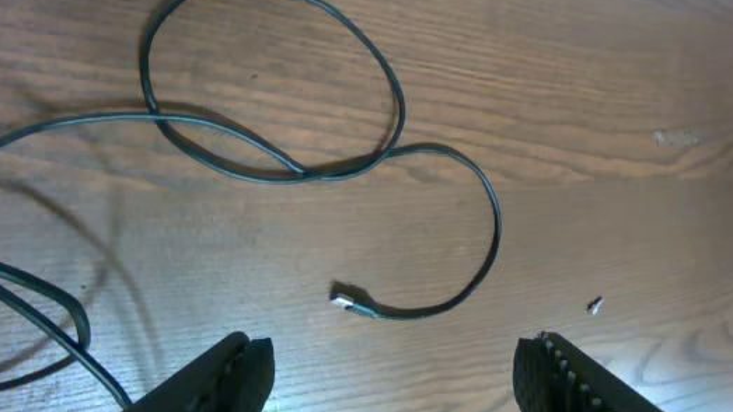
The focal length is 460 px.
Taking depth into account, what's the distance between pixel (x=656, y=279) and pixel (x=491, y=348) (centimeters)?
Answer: Roughly 23.5cm
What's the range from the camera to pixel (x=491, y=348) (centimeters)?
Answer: Roughly 38.2cm
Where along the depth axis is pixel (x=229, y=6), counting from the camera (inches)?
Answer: Roughly 11.3in
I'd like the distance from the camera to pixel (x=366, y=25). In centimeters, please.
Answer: Roughly 32.6cm
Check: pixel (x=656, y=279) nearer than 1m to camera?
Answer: Yes
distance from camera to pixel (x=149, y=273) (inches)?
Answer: Roughly 10.8in
